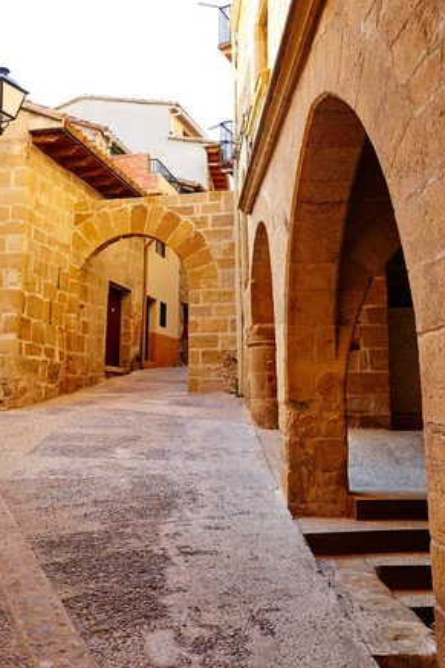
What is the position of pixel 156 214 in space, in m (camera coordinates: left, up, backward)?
(1.03, 1.86, -9.37)

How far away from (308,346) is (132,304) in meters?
9.10

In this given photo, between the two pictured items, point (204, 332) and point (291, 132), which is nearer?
point (291, 132)

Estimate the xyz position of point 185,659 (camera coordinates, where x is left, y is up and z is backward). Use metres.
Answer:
(0.13, -1.15, -2.25)

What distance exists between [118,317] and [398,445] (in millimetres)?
7742

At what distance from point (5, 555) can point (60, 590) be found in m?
0.49

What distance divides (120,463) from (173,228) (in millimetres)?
5175

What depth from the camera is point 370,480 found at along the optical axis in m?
4.85

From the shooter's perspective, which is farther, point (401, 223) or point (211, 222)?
point (211, 222)

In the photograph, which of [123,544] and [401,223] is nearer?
[401,223]

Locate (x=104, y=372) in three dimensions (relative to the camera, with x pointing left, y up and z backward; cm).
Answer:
(214, -68, -1110)

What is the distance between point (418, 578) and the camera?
3.38 meters

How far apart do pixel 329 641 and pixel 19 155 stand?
23.6 ft

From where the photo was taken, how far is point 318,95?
2.88m

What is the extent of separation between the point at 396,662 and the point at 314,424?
1.86 meters

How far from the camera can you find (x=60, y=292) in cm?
885

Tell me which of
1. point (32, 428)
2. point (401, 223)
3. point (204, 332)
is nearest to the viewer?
point (401, 223)

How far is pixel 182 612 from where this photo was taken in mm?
2591

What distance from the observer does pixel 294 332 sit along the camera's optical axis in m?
4.04

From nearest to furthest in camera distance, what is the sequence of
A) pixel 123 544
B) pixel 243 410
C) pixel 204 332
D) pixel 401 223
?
pixel 401 223, pixel 123 544, pixel 243 410, pixel 204 332

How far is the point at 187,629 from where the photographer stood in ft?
8.07

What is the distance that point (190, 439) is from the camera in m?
5.75

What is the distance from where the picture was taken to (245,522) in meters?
3.71
